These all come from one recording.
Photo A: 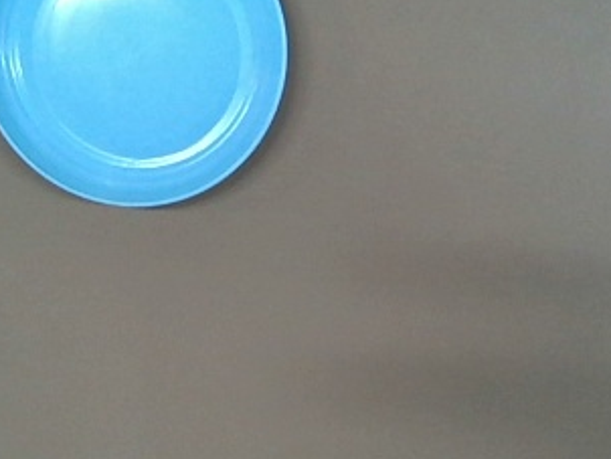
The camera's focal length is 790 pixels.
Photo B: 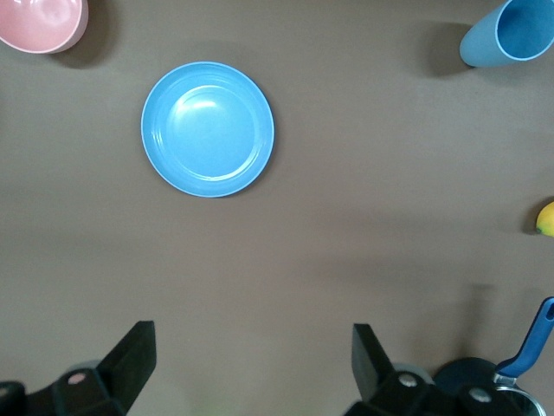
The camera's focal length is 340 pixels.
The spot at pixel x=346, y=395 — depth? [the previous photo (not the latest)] 57.6 centimeters
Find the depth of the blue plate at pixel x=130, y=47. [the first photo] 51.1 centimeters
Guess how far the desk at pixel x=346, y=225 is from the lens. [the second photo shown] 56.0 centimeters
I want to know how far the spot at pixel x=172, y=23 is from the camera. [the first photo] 50.9 centimeters
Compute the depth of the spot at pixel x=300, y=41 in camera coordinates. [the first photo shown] 52.2 centimeters
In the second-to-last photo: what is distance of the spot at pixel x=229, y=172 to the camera 51.2 centimeters
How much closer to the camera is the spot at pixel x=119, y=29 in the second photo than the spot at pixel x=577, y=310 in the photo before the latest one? 8.2 centimeters
